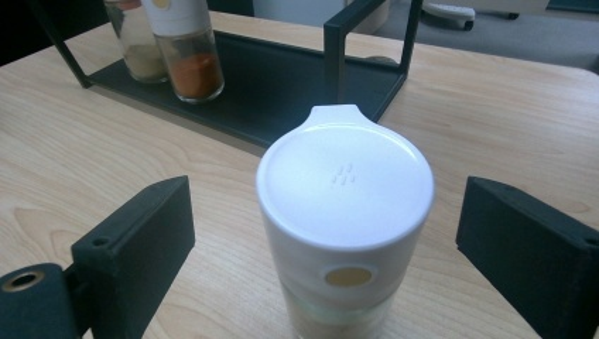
> Give the 3D distance separating the surface at [568, 89] and the surface at [400, 161].
approximately 41.9 centimetres
> Is the camera closer to the surface at [386, 92] than to the surface at [550, 167]? Reply YES or NO.
NO
> Calculate the distance from the surface at [206, 170] to the surface at [202, 136].
approximately 6.1 centimetres
> Is it the surface at [568, 89] or the surface at [400, 161] that's farther from the camera?
the surface at [568, 89]
> Compute the norm of the vector from the surface at [386, 92] to the surface at [293, 67].
approximately 14.9 centimetres
